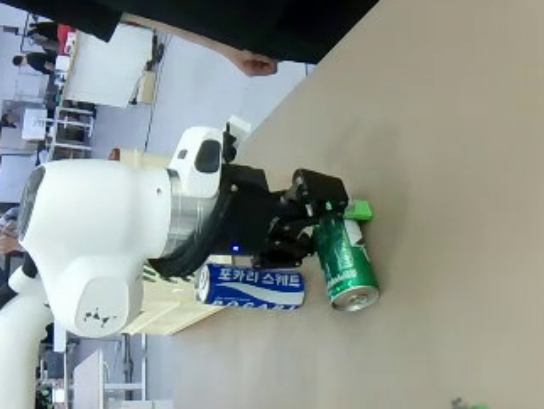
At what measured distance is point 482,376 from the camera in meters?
0.46

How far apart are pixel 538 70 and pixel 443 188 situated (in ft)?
0.46

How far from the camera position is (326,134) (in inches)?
29.66

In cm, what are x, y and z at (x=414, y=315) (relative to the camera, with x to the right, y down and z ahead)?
(13.3, 10.2, 55.8)

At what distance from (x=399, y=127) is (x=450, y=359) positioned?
0.24m

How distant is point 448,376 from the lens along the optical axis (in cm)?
49.7

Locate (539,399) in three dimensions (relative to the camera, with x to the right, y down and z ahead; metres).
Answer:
(0.194, 0.138, 0.401)

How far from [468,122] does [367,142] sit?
0.16m

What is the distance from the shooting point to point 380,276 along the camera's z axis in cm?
61.2

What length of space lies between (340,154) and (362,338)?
218mm

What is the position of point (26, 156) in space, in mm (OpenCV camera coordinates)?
(-2089, -443, 4977)

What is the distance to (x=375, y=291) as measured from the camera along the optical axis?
568 mm

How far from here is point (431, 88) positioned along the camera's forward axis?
580 mm

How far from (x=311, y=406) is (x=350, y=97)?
0.37 meters

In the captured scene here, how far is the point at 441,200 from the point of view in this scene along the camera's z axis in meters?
0.55

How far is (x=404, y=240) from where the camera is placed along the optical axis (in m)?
0.59

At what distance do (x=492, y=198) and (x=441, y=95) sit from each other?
5.23 inches

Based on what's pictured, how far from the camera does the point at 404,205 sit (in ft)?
1.97
